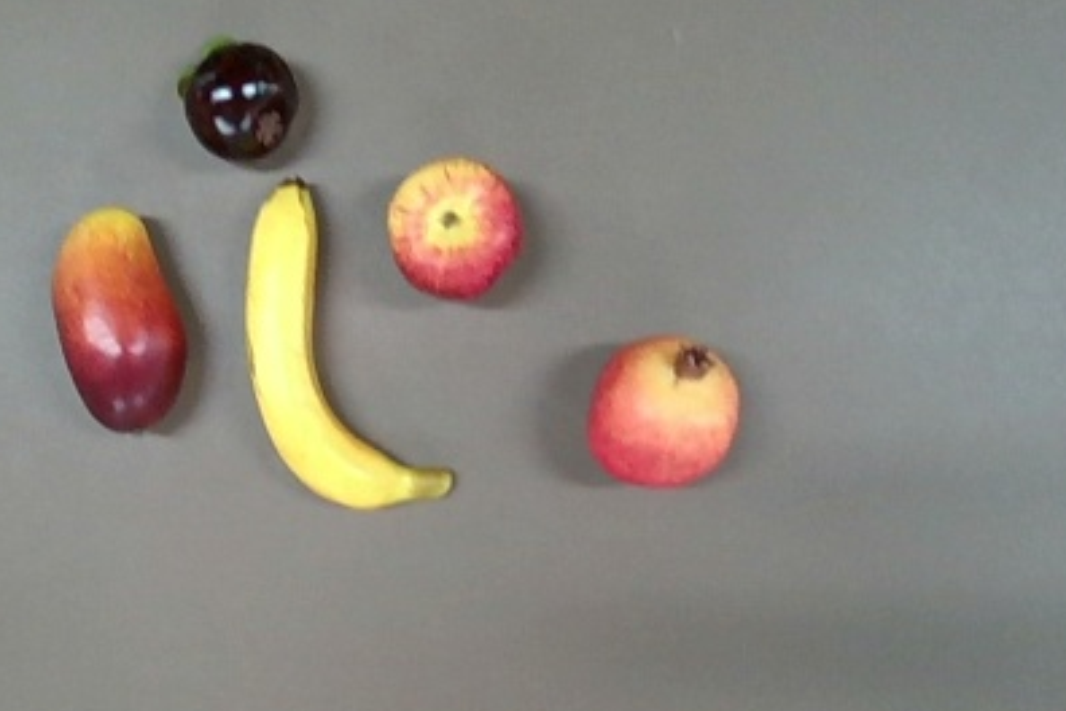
What does the apple at (x=663, y=399) measure across in millimeters? No need to be exact.
=> That'd be about 73 millimetres.
At what distance from the camera does the banana appear in millimeters? No need to be exact.
=> 572 millimetres from the camera.
Any idea how far the apple at (x=663, y=399) is from the banana at (x=316, y=445) in millimeters? No need to be exact.
=> I get 185 millimetres.
